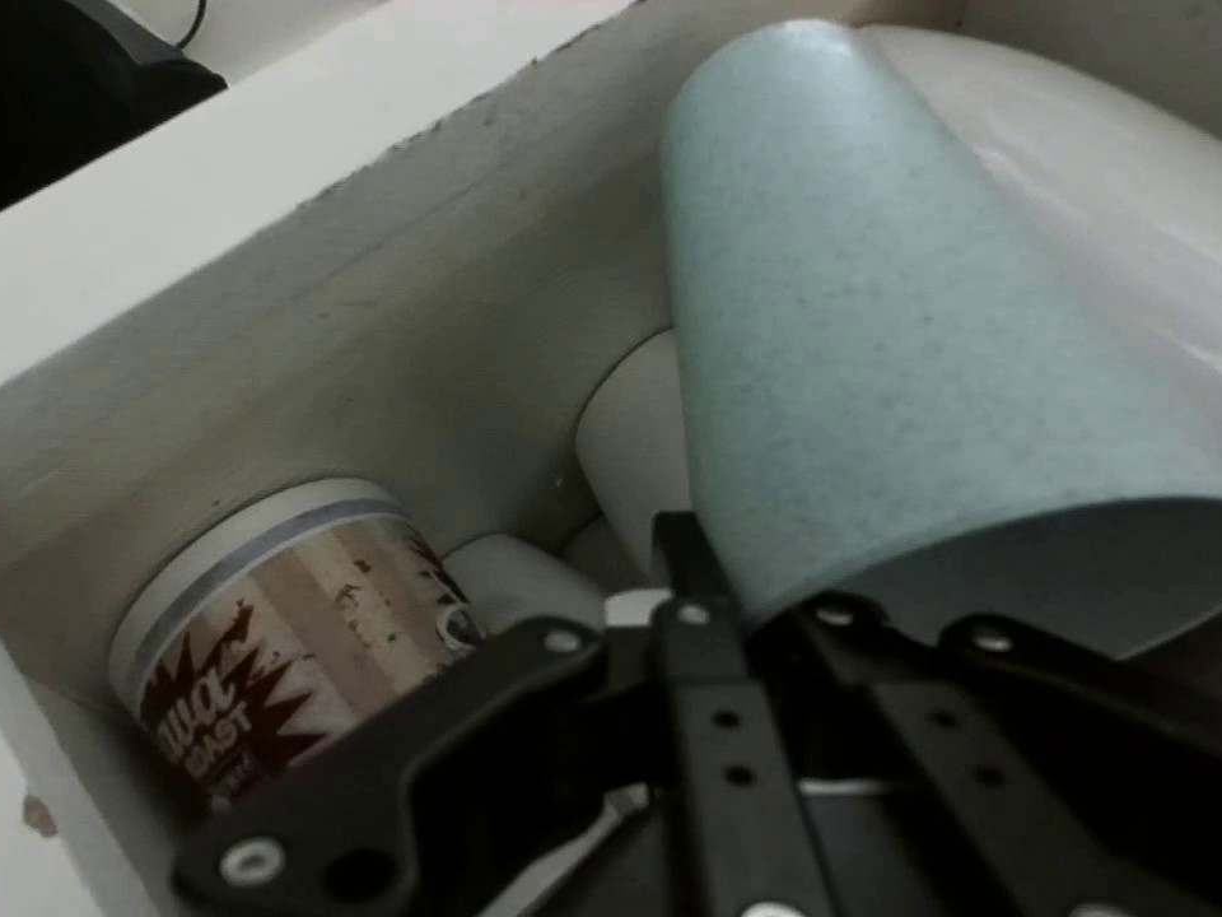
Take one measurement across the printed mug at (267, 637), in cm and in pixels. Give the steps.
True size ≈ 8.5 cm
Endpoints: (136, 723), (421, 538)
Apparent size = √((421 - 136)² + (723 - 538)²) = 340 px
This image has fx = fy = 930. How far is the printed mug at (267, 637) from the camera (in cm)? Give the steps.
Distance = focal length × true size / apparent size = 930 × 8.5 / 340 = 23.2 cm
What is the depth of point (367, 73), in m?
0.20
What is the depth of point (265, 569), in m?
0.23
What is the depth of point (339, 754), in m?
0.10
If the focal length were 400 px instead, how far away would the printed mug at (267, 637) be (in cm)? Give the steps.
Distance = focal length × true size / apparent size = 400 × 8.5 / 340 = 10.0 cm
